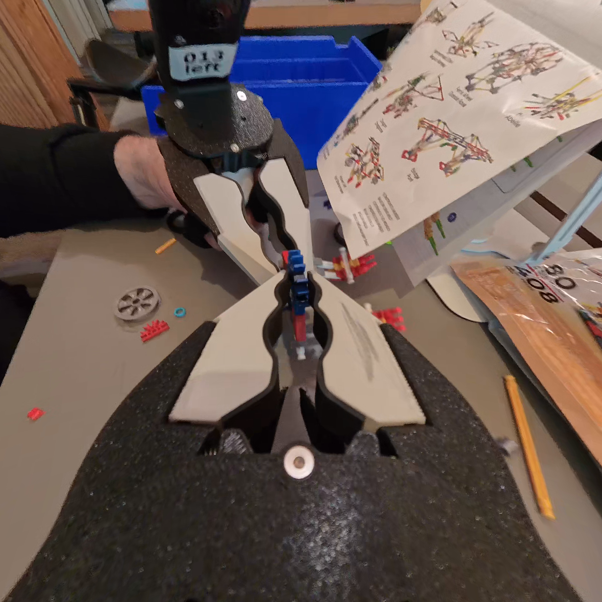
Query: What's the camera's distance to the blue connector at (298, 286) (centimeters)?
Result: 13.6
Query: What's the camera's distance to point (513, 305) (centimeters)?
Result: 22.0
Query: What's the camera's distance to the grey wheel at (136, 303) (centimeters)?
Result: 23.6
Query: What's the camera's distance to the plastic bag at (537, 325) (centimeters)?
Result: 20.5
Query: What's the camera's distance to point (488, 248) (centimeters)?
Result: 27.3
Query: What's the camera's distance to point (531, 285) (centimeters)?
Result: 24.0
